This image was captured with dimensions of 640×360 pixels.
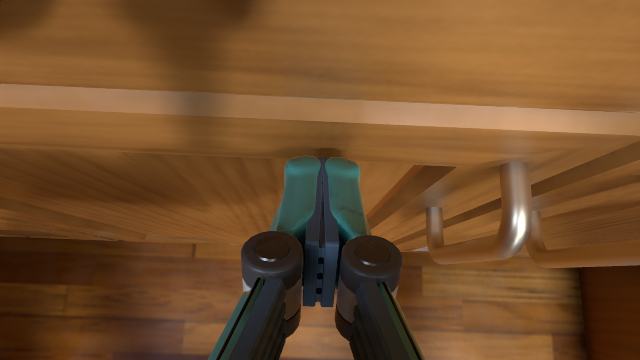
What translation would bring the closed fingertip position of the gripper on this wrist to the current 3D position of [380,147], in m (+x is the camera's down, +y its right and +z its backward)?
(-0.021, 0.021, -0.009)

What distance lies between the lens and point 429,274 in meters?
0.804

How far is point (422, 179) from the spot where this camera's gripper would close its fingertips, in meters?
0.086

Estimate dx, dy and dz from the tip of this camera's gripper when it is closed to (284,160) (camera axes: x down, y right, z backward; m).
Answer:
(-0.018, -0.016, -0.053)

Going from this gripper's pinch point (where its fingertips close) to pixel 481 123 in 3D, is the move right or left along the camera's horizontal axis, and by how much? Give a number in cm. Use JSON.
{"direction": "right", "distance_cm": 4.7}

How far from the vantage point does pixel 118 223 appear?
47.8 cm

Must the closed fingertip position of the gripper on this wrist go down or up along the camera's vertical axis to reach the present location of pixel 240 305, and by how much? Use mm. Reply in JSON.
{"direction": "down", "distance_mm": 19}

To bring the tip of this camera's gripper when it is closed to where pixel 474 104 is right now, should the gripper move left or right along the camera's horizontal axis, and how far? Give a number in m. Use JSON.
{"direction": "right", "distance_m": 0.040}

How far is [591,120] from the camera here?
12.2cm

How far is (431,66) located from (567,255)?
0.582 ft

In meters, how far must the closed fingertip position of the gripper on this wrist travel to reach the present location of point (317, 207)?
0.019

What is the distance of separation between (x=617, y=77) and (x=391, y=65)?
5.0 centimetres

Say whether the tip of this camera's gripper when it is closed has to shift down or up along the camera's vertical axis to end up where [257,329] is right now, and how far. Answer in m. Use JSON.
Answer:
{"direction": "down", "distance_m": 0.020}

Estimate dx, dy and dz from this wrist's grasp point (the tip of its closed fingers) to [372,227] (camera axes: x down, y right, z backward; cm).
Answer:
(3.4, 4.8, -24.5)

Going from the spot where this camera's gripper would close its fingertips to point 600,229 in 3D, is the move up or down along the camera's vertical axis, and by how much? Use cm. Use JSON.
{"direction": "down", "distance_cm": 3.5}

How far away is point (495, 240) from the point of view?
16.3 cm

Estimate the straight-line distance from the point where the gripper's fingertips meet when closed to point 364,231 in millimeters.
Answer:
29

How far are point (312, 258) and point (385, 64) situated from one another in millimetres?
51

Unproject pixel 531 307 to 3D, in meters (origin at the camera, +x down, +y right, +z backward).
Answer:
(0.243, 0.403, -0.795)

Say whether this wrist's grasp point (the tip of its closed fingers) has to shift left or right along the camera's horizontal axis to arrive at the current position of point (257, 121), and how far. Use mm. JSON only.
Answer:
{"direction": "left", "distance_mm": 19}
